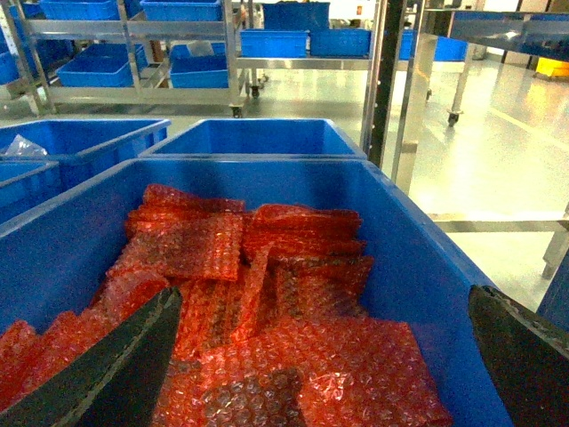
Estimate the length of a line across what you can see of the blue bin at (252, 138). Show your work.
Real size ~ 34.0 cm
Edge pixels: (170, 138), (350, 139)
Size in the image = sqrt((350 - 170)**2 + (139 - 138)**2) = 180 px
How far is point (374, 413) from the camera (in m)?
0.201
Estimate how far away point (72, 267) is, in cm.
34.0
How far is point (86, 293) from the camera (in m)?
0.359
